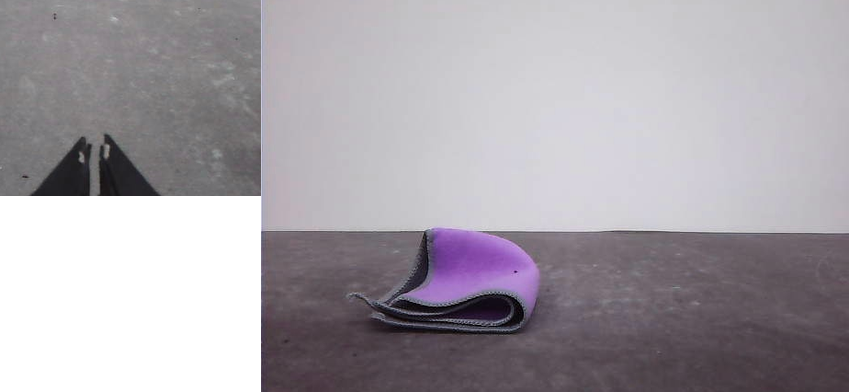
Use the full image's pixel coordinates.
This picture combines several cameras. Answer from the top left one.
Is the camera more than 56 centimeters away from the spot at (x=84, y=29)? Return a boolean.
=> false
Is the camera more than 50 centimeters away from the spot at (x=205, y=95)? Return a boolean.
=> false
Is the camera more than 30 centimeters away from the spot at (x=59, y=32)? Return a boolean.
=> true
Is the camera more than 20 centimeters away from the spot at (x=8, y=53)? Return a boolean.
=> true
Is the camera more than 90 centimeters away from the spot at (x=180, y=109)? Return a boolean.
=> false
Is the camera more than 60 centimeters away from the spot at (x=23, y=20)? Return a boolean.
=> false
